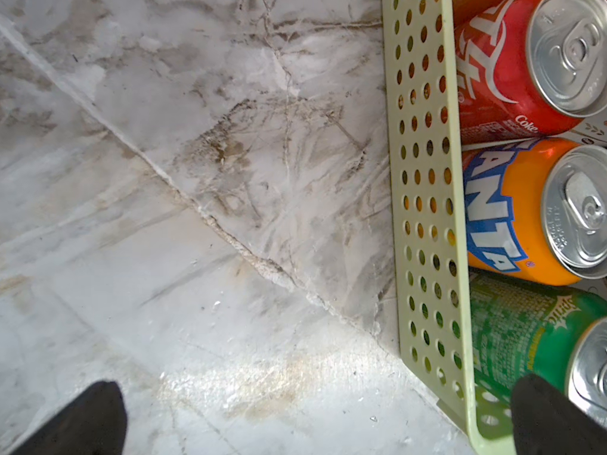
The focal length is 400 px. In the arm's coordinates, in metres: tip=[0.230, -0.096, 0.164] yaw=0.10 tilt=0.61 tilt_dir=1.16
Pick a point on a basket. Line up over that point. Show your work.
Basket: at (420, 108)
Going straight down, the gripper lands at: (232, 276)
Error right in the picture: about 0.099 m
Error up in the picture: about 0.092 m
Picture right, in the arm's axes = (cos(yaw), sin(yaw)) = (cos(0.10), sin(0.10)) = (0.995, 0.100)
Picture up, in the arm's axes = (-sin(yaw), cos(yaw)) = (-0.100, 0.995)
Move = error right * picture right + error up * picture up = 0.099 * (0.995, 0.100) + 0.092 * (-0.100, 0.995) = (0.089, 0.101) m
Target = tip + move = (0.230, -0.096) + (0.089, 0.101) = (0.319, 0.005) m
Length of the move = sqrt(0.089^2 + 0.101^2) = 0.135 m
Already lined up (within 0.02 m)? 0.135 >= 0.02, so no
